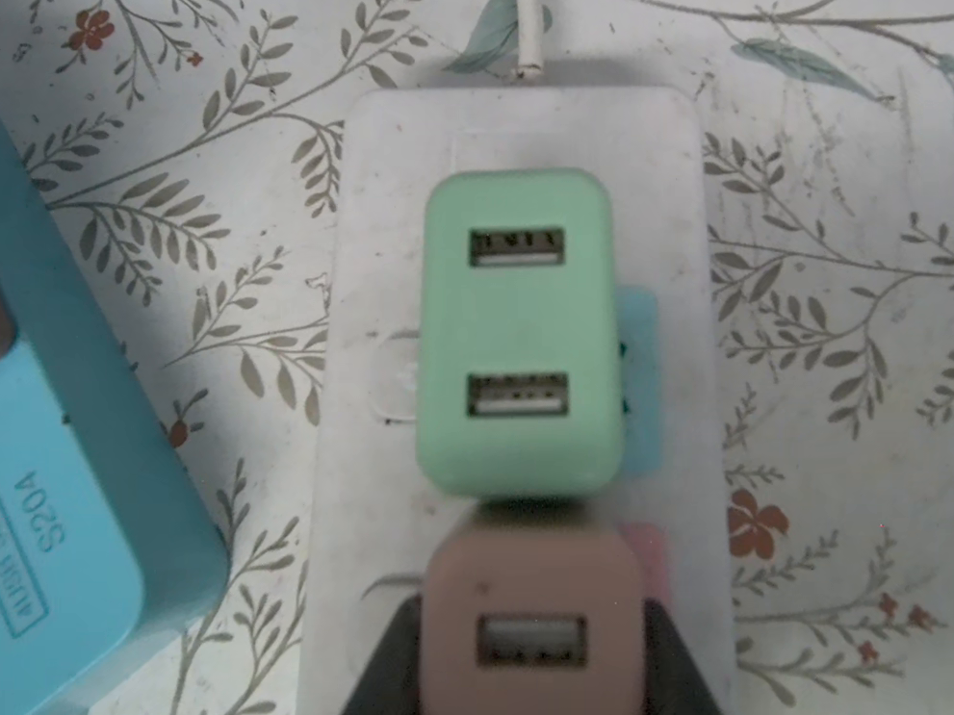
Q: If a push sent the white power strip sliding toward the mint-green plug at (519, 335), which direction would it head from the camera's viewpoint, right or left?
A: Left.
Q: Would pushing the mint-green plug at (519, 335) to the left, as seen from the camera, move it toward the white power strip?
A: No.
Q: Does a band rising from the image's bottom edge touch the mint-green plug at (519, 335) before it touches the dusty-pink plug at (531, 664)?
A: No.
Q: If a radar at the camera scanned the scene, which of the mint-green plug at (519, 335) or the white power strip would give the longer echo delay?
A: The white power strip.
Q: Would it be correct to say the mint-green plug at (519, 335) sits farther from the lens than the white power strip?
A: No.
